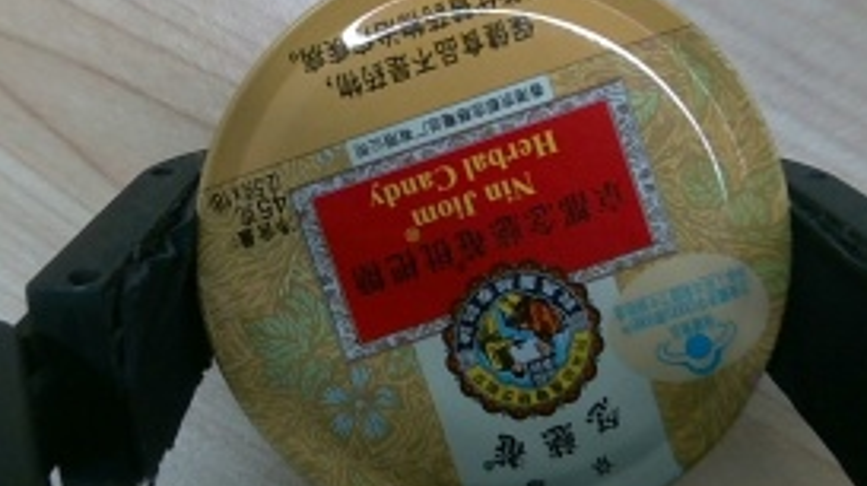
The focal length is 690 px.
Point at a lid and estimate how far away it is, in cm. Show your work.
Location: (497, 217)
Edge pixels: (201, 236), (786, 236)
Apparent size = 786 − 201 = 585 px
Physical size ≈ 6.3 cm
Distance from the camera = focal length × physical size / apparent size = 690 × 6.3 / 585 = 7.4 cm
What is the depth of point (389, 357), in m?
0.072
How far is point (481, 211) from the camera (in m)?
0.072
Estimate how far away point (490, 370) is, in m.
0.072
